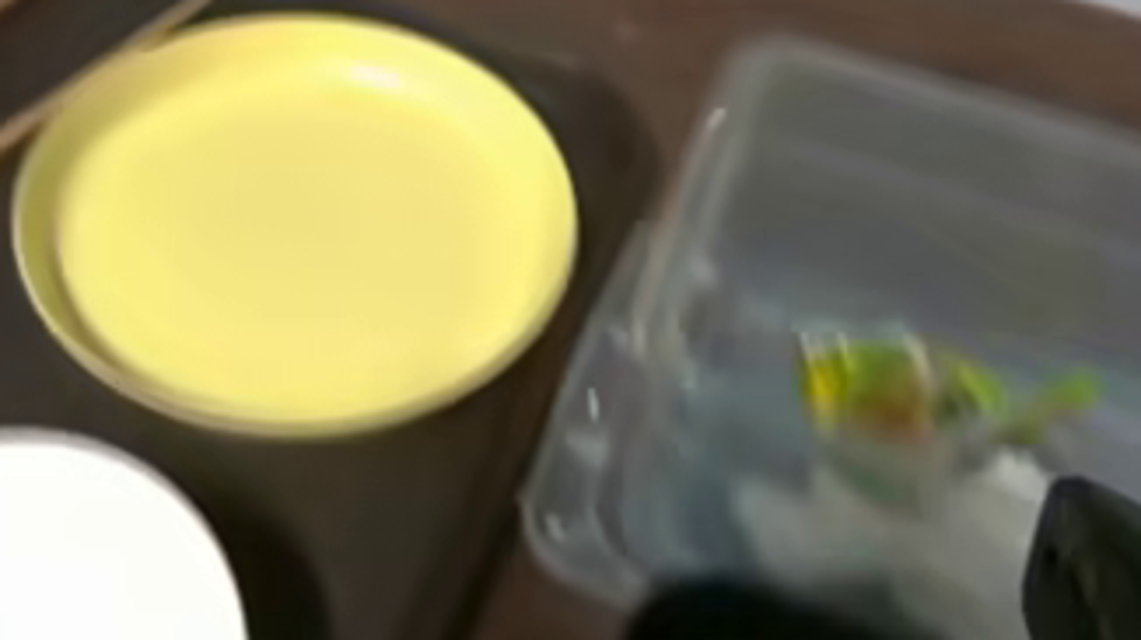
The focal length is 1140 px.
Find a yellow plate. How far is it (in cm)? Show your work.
Location: (295, 215)
Endpoints: (15, 223), (575, 223)
Apparent size = 575 - 15 = 560 px
Real size ~ 18.4 cm
Depth = focal length * real size / apparent size = 1140 * 18.4 / 560 = 37.5 cm
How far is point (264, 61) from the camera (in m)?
0.444
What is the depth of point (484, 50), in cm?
46.8
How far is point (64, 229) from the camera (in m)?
0.382
